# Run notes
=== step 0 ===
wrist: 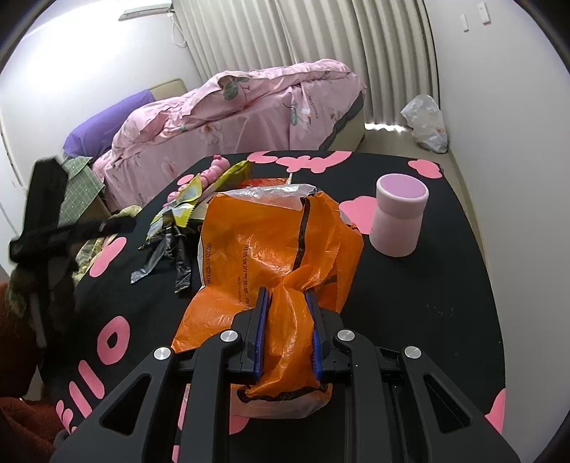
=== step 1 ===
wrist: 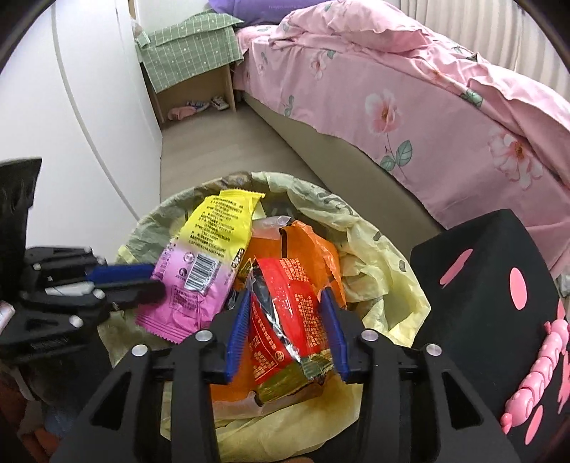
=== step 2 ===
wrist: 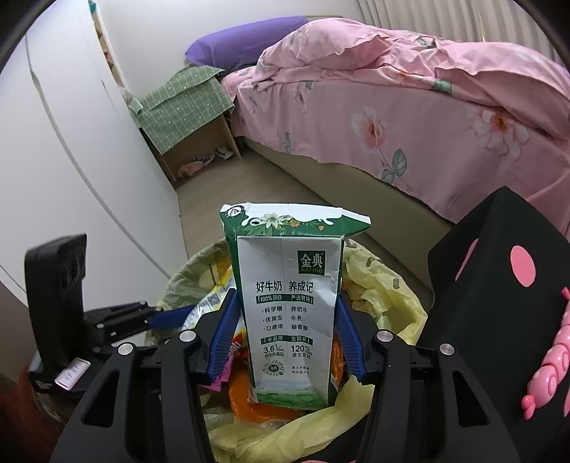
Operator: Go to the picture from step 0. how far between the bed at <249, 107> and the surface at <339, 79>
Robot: 29.0 in
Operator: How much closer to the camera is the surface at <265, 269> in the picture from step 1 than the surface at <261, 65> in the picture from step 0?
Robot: 69.7 in
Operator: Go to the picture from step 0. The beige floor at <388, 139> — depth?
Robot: 61.3 in
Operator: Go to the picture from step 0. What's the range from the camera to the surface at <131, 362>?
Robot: 5.7 in
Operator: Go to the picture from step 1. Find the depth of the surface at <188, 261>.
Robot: 5.8 in
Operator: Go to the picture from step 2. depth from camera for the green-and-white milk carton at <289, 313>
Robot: 4.4 in
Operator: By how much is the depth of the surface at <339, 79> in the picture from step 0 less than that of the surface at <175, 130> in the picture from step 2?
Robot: 13.3 in
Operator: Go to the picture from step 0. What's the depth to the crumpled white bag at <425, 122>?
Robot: 47.1 in
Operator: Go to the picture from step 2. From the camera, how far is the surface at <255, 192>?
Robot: 48.8 in
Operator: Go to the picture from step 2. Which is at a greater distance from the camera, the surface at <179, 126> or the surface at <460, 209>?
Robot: the surface at <179, 126>
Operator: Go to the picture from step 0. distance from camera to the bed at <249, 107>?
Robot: 19.9 in
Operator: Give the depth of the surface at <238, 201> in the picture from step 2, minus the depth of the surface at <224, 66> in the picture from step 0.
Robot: -30.2 in
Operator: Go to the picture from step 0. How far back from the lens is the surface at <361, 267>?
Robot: 7.6 in
